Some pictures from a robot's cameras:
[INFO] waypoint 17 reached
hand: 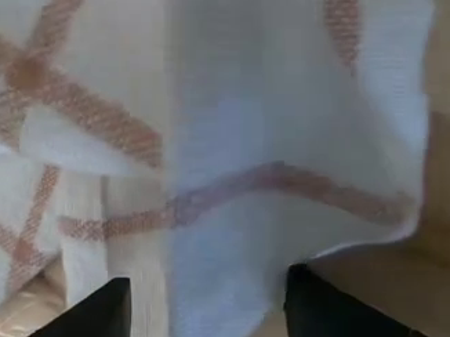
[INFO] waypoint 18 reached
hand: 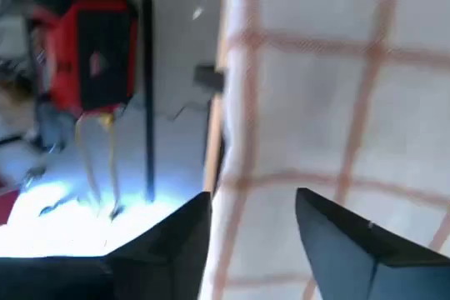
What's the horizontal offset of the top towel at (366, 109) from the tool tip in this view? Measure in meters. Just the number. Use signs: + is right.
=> 0.072
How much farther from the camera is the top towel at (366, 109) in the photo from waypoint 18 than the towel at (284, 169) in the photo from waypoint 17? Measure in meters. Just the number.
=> 0.075
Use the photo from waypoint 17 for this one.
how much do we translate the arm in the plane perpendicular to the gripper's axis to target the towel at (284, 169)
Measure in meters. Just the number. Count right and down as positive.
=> (0.012, -0.032)
